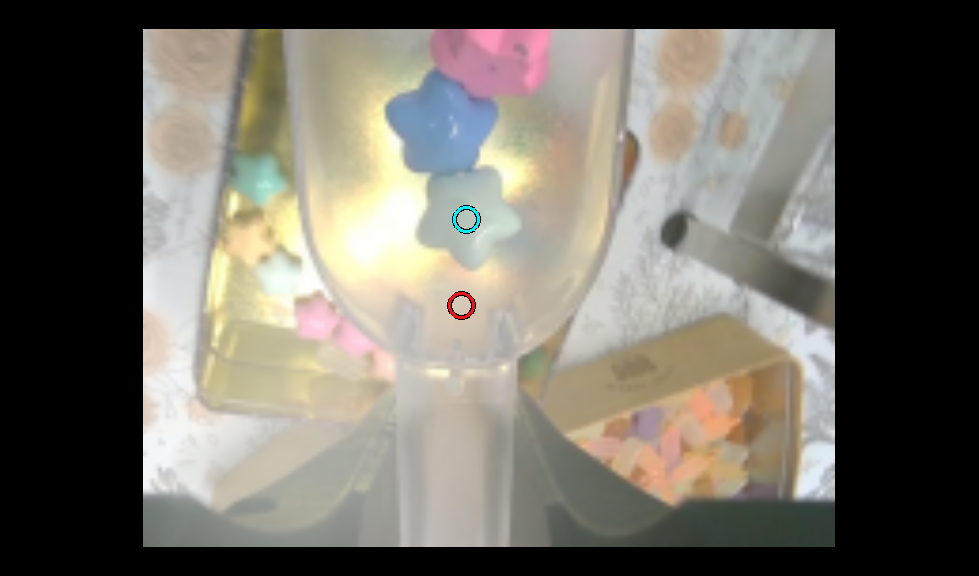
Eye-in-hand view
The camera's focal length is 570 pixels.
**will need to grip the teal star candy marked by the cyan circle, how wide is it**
About 16 millimeters, judging by the image.

